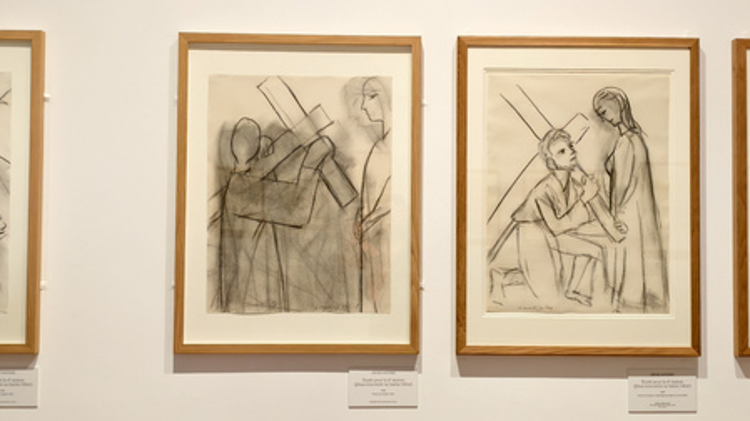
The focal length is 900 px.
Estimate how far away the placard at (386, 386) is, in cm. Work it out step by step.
Edges: (347, 388), (417, 388)
Actual span ≈ 18.7 cm
Span in pixels = 417 - 347 = 70 px
Distance from the camera = focal length × actual span / span in pixels = 900 × 18.7 / 70 = 240.4 cm
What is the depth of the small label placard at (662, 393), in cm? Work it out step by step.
Edges: (627, 393), (697, 393)
Actual span ≈ 18.9 cm
Span in pixels = 697 - 627 = 70 px
Distance from the camera = focal length × actual span / span in pixels = 900 × 18.9 / 70 = 243.0 cm
